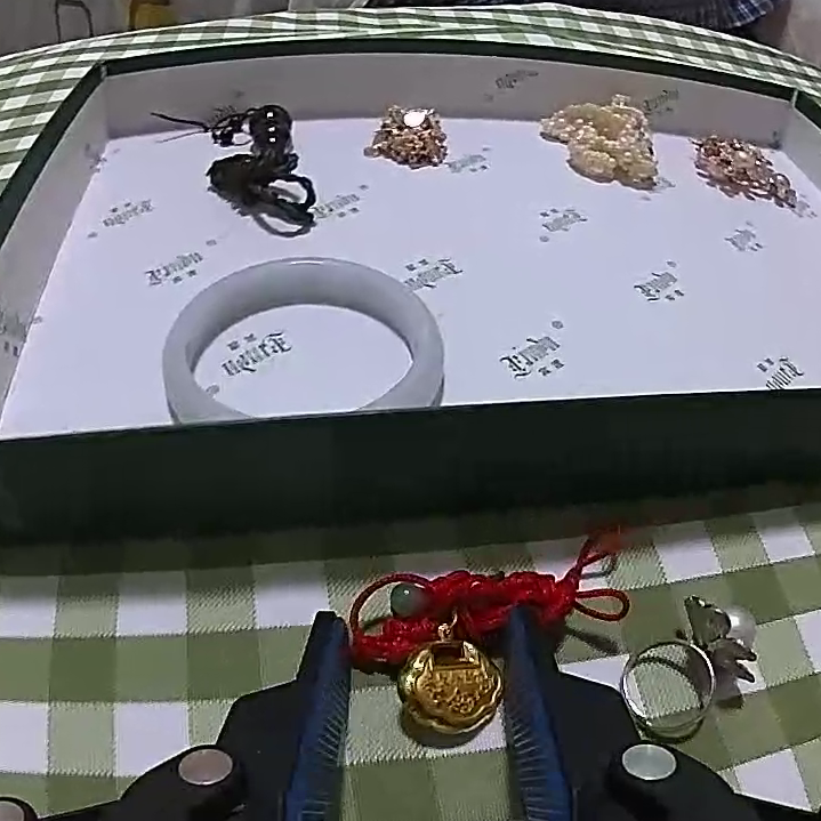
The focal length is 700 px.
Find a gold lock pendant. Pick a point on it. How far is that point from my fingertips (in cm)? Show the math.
Where the fingertips would meet: at (426, 640), depth: about 13.1 cm
Gold lock pendant: at (443, 694), depth: about 12.0 cm
Ahead = object depth - fingertip depth = 12.0 - 13.1 = -1.1 cm
Right of the fingertips: about 0.3 cm
Down from the fingertips: about 0.8 cm
Straight-line distance = sqrt(ahead^2 + right^2 + down^2) = sqrt((-1.1)^2 + 0.3^2 + 0.8^2) = 1.4 cm
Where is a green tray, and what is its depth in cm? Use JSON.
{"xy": [489, 483], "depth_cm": 14.0}
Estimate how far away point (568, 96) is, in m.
0.28
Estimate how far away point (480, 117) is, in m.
0.28
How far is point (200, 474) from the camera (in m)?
0.12
